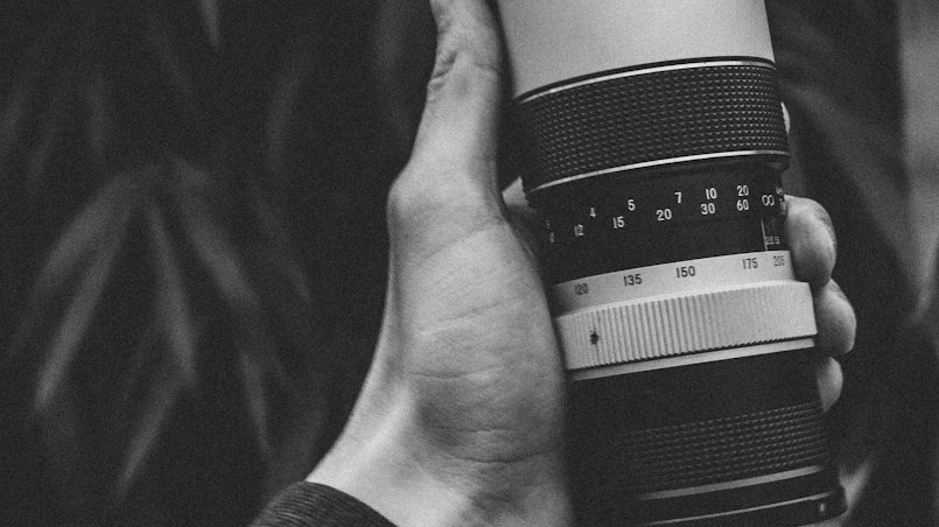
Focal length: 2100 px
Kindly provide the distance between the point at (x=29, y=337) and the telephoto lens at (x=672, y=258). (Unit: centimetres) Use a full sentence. The Euclidean distance from the point at (x=29, y=337) to the telephoto lens at (x=672, y=258) measures 29.6 centimetres.
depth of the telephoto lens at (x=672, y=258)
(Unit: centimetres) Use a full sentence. The telephoto lens at (x=672, y=258) appears at a camera distance of 51.8 centimetres.
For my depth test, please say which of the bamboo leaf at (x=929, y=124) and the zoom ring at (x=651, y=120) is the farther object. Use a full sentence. From the camera's viewpoint, the farther of the bamboo leaf at (x=929, y=124) and the zoom ring at (x=651, y=120) is the bamboo leaf.
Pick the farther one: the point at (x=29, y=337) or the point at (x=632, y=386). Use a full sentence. Between the point at (x=29, y=337) and the point at (x=632, y=386), the object deeper in the scene is the point at (x=29, y=337).
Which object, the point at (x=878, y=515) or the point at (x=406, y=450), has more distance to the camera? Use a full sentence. Measured from the camera, the farther of the point at (x=878, y=515) and the point at (x=406, y=450) is the point at (x=878, y=515).
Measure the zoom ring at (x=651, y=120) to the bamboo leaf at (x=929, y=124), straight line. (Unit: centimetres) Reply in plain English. Straight-line distance, the zoom ring at (x=651, y=120) to the bamboo leaf at (x=929, y=124): 16.0 centimetres.
